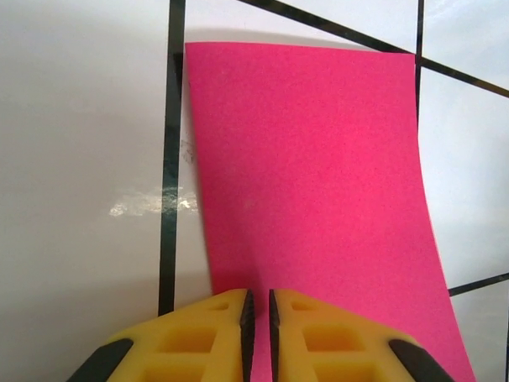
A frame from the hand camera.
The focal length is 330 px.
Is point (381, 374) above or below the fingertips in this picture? In the picture, point (381, 374) is below the fingertips.
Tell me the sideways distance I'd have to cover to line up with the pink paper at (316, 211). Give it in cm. Roughly 1.8 cm right.
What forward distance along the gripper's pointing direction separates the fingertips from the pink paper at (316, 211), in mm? The pink paper at (316, 211) is 22 mm ahead.
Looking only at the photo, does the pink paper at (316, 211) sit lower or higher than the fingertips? In the photo, the pink paper at (316, 211) appears higher than the fingertips.
